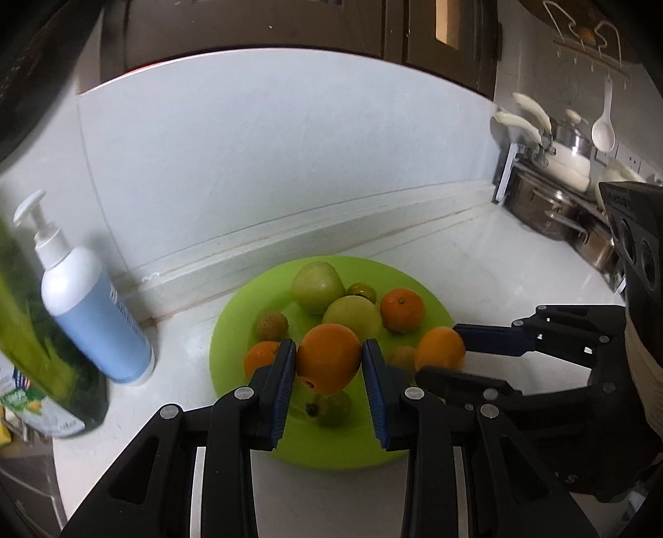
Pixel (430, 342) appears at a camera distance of 0.14m.
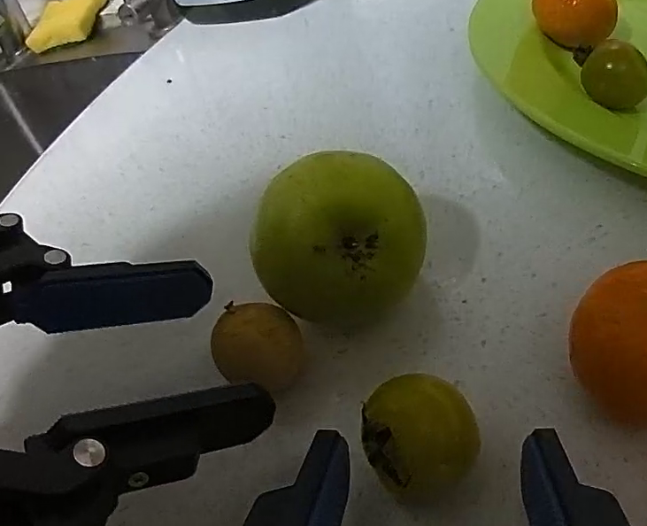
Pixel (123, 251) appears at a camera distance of 0.22m.
